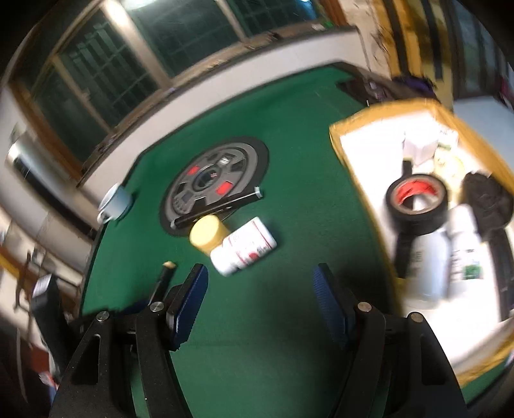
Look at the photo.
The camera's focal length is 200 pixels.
The distance between the lens and the bottle located at (249, 243) is 17.7 cm.
Physically, the bottle located at (249, 243) is about 6.3 cm in length.
The width of the bottle located at (249, 243) is 3.6 cm.
